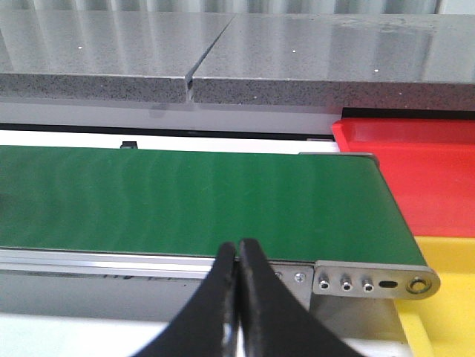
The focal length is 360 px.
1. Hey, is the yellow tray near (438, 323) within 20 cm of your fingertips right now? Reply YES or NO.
NO.
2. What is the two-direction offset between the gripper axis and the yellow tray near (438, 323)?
15.1 cm to the right, then 13.8 cm down.
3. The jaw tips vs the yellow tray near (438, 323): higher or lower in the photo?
Higher.
